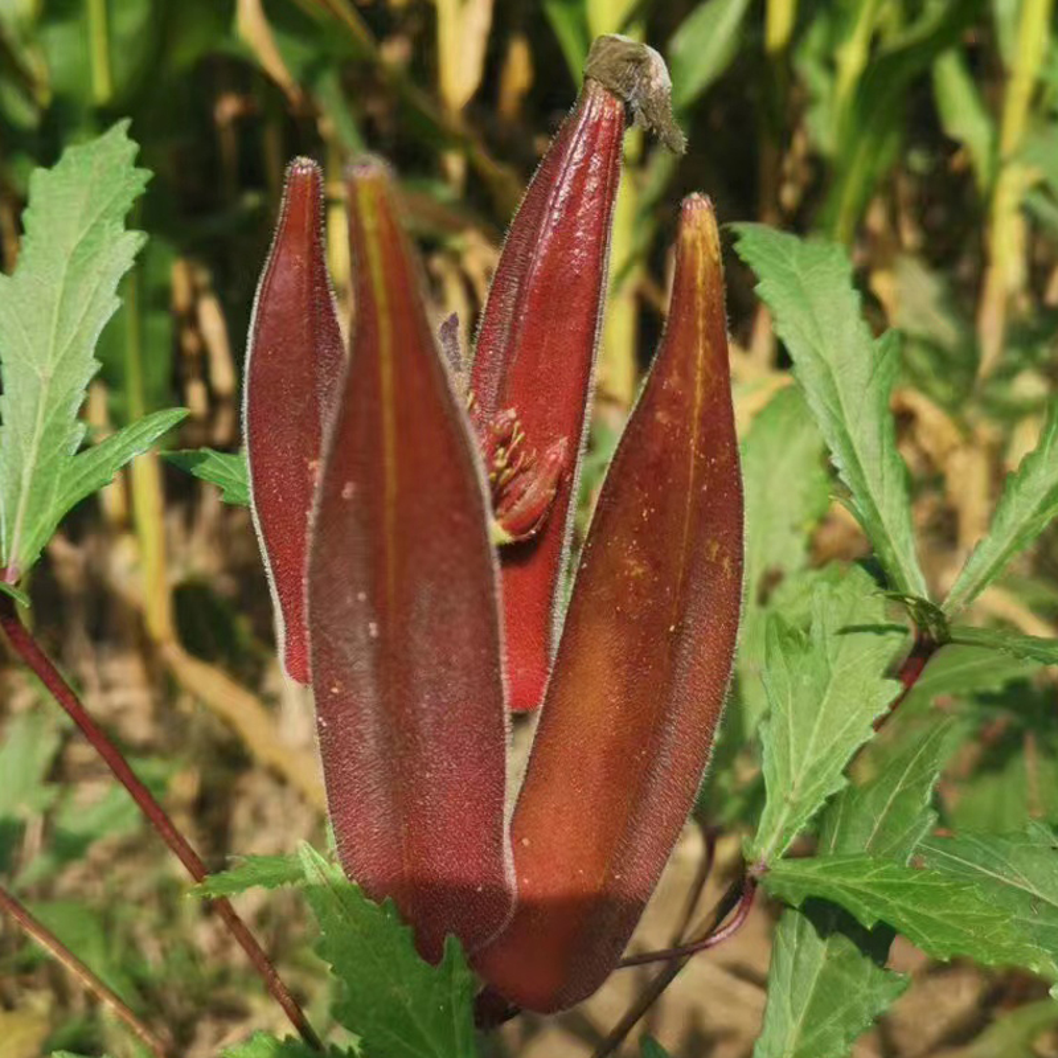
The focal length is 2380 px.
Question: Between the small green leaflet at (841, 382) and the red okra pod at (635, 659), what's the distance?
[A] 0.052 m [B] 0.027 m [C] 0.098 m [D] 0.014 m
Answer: C

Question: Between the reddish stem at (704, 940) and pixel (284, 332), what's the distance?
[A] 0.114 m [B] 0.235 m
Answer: A

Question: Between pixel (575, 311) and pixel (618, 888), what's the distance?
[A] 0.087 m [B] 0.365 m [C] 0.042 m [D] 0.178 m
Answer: A

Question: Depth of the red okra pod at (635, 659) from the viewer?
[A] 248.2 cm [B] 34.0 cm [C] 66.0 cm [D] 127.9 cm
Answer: B

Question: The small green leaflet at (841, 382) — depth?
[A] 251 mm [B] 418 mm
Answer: B

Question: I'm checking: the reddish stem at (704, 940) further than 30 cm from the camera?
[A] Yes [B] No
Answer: A

